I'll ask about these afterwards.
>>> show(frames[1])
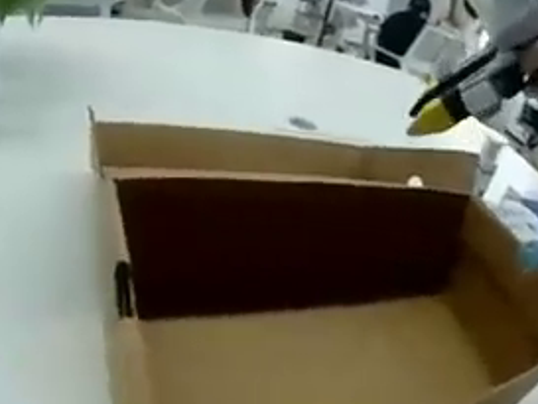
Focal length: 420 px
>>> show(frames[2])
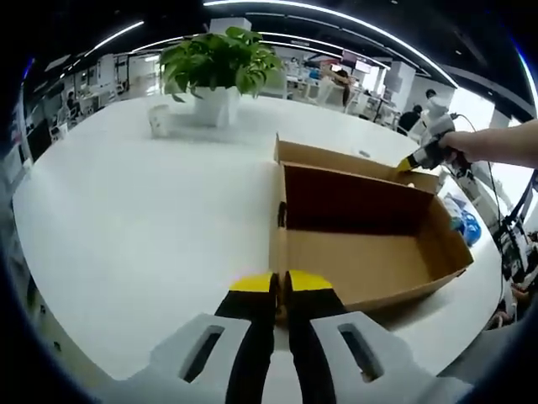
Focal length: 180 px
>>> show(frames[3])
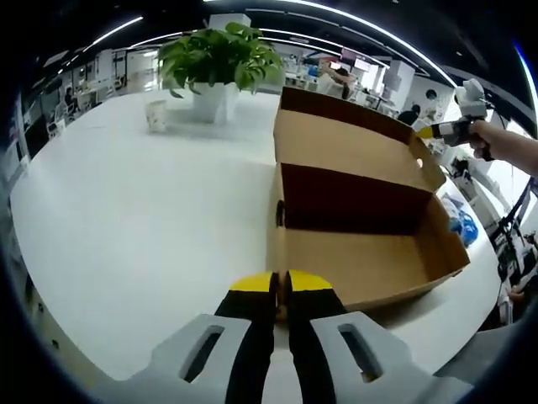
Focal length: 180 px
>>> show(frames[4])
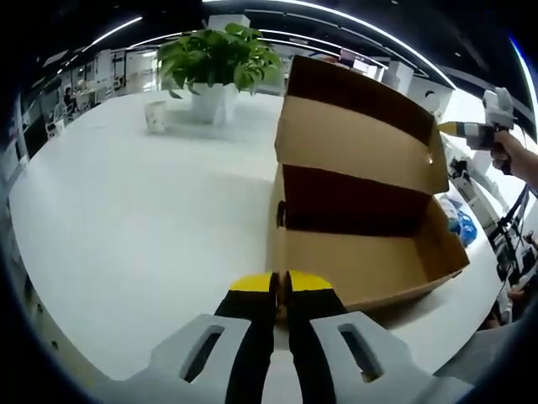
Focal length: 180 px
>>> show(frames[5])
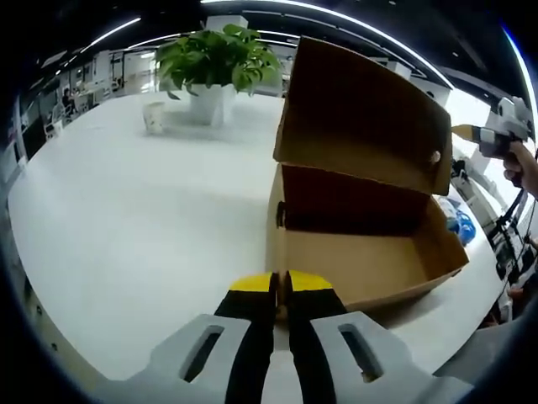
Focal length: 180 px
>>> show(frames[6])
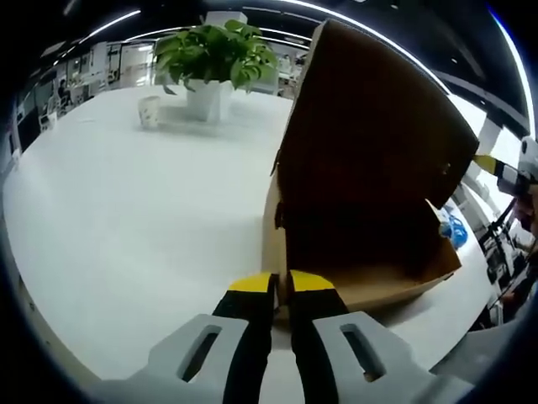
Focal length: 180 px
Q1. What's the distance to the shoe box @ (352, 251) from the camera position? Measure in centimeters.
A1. 22.5

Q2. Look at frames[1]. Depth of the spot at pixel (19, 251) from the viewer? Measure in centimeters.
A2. 24.8

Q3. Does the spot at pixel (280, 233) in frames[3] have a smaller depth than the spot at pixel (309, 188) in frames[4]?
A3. yes

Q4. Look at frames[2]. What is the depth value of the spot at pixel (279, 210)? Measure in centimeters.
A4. 15.1

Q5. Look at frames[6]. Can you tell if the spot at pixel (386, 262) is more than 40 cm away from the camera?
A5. no

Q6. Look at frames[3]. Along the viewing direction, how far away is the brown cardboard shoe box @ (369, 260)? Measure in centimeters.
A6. 21.0

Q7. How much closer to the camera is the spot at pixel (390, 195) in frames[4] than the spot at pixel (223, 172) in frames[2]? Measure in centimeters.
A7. 10.3

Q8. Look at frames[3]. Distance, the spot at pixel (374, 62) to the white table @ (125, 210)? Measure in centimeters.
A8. 736.4

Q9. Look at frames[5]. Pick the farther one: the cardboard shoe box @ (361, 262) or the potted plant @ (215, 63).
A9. potted plant

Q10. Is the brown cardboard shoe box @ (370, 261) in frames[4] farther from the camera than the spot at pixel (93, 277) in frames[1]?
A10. no

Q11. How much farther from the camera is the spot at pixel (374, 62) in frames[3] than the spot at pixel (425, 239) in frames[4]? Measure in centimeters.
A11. 412.6

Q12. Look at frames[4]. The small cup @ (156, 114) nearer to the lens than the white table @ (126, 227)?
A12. no

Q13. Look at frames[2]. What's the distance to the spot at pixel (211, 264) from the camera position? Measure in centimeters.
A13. 18.9

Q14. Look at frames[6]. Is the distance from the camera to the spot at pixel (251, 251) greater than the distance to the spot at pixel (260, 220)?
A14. no

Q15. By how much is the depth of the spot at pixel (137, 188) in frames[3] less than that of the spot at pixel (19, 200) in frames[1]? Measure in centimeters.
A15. 4.4

